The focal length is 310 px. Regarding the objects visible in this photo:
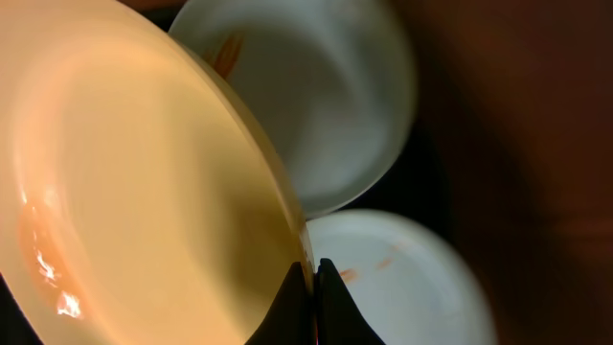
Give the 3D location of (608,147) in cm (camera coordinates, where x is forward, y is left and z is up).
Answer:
(30.2, -29.9, 2.4)

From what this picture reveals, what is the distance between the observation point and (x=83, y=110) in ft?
0.417

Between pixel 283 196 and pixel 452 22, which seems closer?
pixel 283 196

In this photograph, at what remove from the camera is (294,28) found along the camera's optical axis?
236 millimetres

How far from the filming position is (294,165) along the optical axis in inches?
9.60

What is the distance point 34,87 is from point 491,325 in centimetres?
35.5

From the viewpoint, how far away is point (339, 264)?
0.241m

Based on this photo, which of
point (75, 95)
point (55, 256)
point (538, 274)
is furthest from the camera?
point (538, 274)

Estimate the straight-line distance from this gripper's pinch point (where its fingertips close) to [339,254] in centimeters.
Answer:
15.2

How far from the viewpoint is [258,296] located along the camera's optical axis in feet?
0.396

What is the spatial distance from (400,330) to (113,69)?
256 millimetres

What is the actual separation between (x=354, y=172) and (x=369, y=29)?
10.9 centimetres

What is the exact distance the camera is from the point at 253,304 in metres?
0.122

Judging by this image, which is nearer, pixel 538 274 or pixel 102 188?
pixel 102 188

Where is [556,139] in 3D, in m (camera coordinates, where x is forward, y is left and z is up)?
(0.295, -0.242, 0.030)

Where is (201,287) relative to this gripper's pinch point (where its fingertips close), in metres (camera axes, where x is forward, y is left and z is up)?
(0.037, 0.043, -0.014)

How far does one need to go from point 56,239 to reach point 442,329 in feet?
0.880

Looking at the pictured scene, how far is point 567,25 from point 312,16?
267 mm

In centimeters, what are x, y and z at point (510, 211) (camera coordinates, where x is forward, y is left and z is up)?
(28.1, -18.8, -3.7)

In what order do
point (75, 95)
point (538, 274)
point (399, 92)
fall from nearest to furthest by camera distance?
point (75, 95) → point (399, 92) → point (538, 274)

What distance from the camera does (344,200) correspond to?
236 millimetres

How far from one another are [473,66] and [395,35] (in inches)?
4.29

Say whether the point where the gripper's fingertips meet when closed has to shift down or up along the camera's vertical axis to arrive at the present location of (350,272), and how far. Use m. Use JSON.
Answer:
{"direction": "down", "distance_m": 0.044}

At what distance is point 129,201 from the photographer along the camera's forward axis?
13.5cm

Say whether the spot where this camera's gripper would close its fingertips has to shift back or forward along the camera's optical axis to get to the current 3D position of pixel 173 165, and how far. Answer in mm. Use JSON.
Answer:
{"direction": "forward", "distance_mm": 29}

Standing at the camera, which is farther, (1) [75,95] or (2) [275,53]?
(2) [275,53]

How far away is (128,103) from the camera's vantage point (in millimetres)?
120
